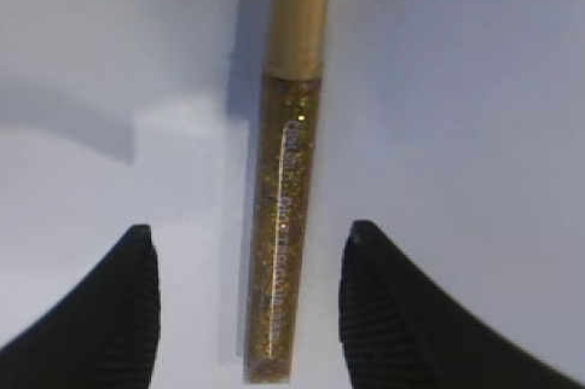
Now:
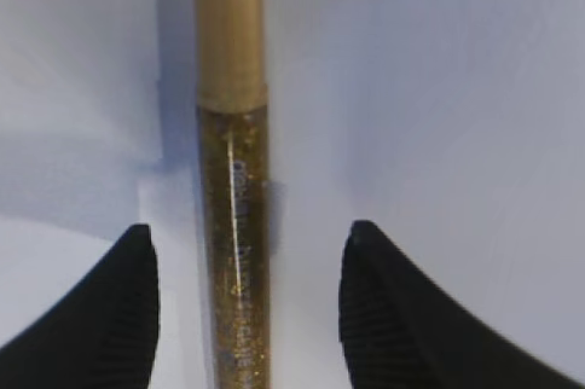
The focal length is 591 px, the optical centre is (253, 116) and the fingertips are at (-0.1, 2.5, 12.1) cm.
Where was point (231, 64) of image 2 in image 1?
[296, 40]
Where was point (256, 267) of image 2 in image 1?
[295, 217]
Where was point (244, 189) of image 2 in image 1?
[293, 147]
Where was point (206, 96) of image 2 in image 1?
[271, 64]
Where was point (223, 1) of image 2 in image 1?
out of view
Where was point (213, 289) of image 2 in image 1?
[256, 232]
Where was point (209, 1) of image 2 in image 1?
out of view
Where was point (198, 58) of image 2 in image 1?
[270, 32]
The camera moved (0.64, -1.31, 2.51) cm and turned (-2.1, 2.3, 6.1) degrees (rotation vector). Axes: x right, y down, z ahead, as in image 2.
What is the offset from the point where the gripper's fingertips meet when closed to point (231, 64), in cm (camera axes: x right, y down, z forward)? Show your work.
In image 1: (296, 40)
Lens distortion: small
Without the rotation = (296, 40) rotated by (2.1, -2.3, -6.1) degrees = (263, 15)
Disparity in y = 15 - 64 = -49 px
Pixels from centre = 15 - 116 = -101 px
Depth = (focal length * move down - pixels from centre * move ahead) / disparity = (591 * (-1.31) - (-101) * 2.51) / (-49) = (-774.21 - (-253.51)) / (-49) = -520.7 / (-49) = 10.6 cm
Right of the camera = (x - centre x) * depth / focal length = (231 - 253) * 10.6 / 591 = -0.4 cm
Down from the camera = (y - centre y) * depth / focal length = (64 - 116) * 10.6 / 591 = -0.9 cm
From the fingertips = (right, down, depth) - fingertips = (-0.4, -0.9, 10.6) - (-0.1, 2.5, 12.1) = (-0.3, -3.4, -1.5) cm
Would the fingertips close on that exact spot? no
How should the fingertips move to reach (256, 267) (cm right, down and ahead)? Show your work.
In image 1: (295, 217)
Lens distortion: small
Without the rotation = (295, 217) rotated by (2.1, -2.3, -6.1) degrees = (280, 191)
Disparity in y = 191 - 267 = -76 px
Pixels from centre = 191 - 116 = 75 px
Depth = (focal length * move down - pixels from centre * move ahead) / disparity = (591 * (-1.31) - 75 * 2.51) / (-76) = (-774.21 - 188.25) / (-76) = -962.46 / (-76) = 12.7 cm
Right of the camera = (x - centre x) * depth / focal length = (256 - 253) * 12.7 / 591 = 0.1 cm
Down from the camera = (y - centre y) * depth / focal length = (267 - 116) * 12.7 / 591 = 3.2 cm
From the fingertips = (right, down, depth) - fingertips = (0.1, 3.2, 12.7) - (-0.1, 2.5, 12.1) = (0.2, 0.7, 0.6) cm
Would the fingertips close on that exact spot? yes
